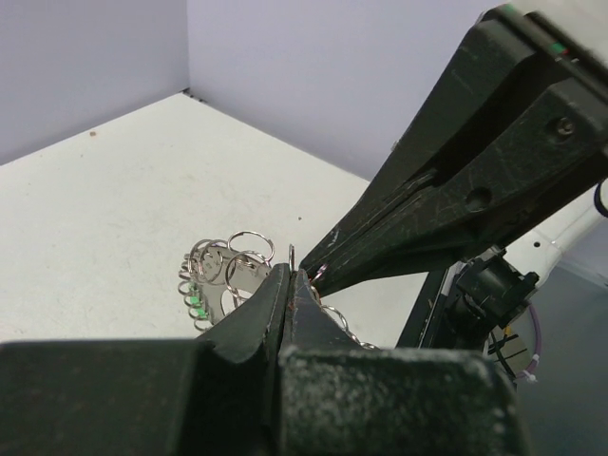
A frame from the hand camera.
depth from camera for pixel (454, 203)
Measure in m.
0.139 m

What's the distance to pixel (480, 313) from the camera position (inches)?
19.0 in

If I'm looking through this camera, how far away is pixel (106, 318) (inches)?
18.4 in

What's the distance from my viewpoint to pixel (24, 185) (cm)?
60.1 cm

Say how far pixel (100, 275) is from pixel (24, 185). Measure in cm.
23.8 cm

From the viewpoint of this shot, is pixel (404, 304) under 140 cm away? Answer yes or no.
Yes

